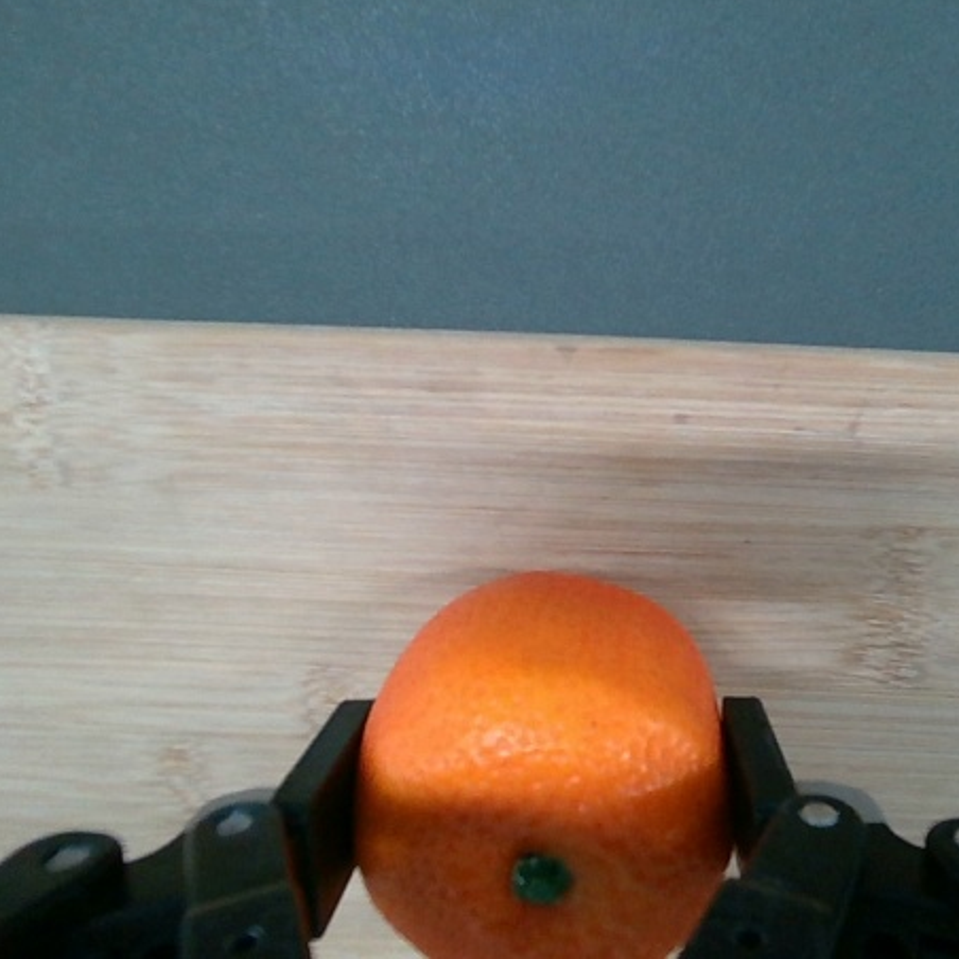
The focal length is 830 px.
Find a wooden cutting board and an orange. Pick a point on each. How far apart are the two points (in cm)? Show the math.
Wooden cutting board: at (196, 529), depth ≈ 17.6 cm
Orange: at (544, 769), depth ≈ 12.3 cm
Offset in the image plane ≈ 8.5 cm
Depth offset = 17.6 - 12.3 = 5.3 cm
Distance = √(offset in the image plane² + depth offset²) = √(8.5² + 5.3²) = 10.0 cm
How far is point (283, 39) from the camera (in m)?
0.166
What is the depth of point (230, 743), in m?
0.187
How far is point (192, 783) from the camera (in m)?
0.190
